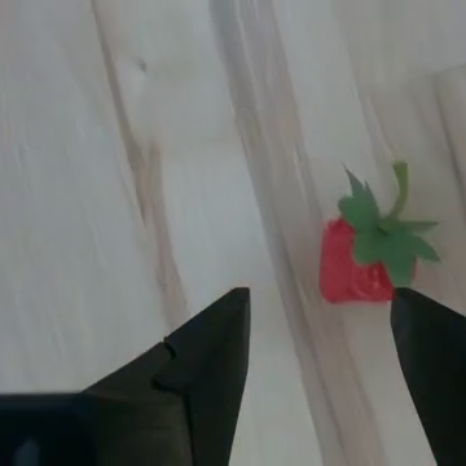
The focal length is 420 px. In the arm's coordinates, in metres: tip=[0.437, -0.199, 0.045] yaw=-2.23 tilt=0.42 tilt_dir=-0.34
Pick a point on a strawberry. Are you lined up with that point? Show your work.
Strawberry: pixel (365, 263)
Spot straight below the gripper: (331, 296)
Error right in the image: about 0.012 m
Error up in the image: about 0.011 m
Image right, in the arm's axes = (cos(yaw), sin(yaw)) = (cos(-2.23), sin(-2.23)) = (-0.612, -0.790)
Image up, in the arm's axes = (-sin(yaw), cos(yaw)) = (0.790, -0.612)
Move = error right * image right + error up * image up = 0.012 * (-0.612, -0.790) + 0.011 * (0.790, -0.612) = (0.001, -0.016) m
Goal = tip + move = (0.437, -0.199) + (0.001, -0.016) = (0.438, -0.215) m
Distance to move = sqrt(0.001^2 + (-0.016)^2) = 0.016 m
Lined up (within 0.02 m)? 0.016 < 0.02, so yes
